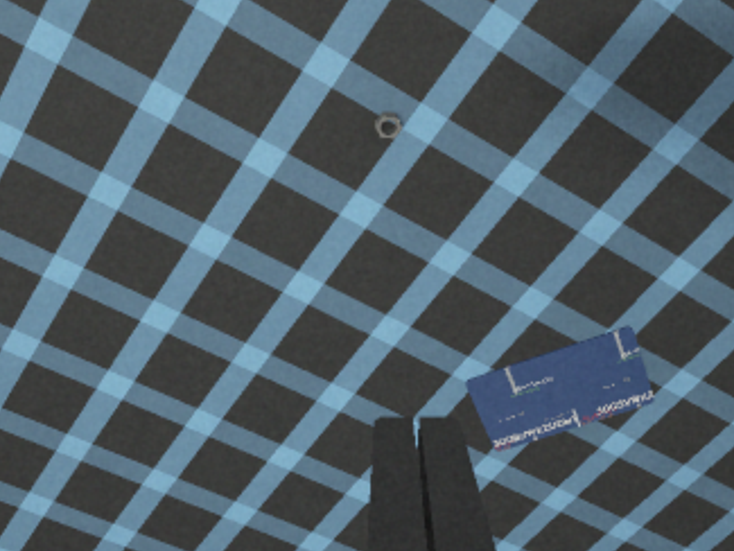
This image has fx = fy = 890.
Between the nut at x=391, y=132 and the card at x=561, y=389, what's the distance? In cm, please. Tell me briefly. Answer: The card at x=561, y=389 lies at a distance from the nut at x=391, y=132 of about 17.2 cm.
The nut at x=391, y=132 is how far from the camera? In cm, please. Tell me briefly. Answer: From the lens, the nut at x=391, y=132 is about 36.8 cm away.
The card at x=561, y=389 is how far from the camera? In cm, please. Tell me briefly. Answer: The distance between the lens and the card at x=561, y=389 is 45.8 cm.
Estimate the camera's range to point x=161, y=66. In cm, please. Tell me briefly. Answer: Point x=161, y=66 has a depth from the camera of 34.9 cm.
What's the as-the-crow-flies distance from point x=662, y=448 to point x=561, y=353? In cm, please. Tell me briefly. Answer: The Euclidean distance from point x=662, y=448 to point x=561, y=353 measures 9.3 cm.
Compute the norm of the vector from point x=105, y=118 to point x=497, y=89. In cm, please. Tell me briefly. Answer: Straight-line distance, point x=105, y=118 to point x=497, y=89: 16.2 cm.
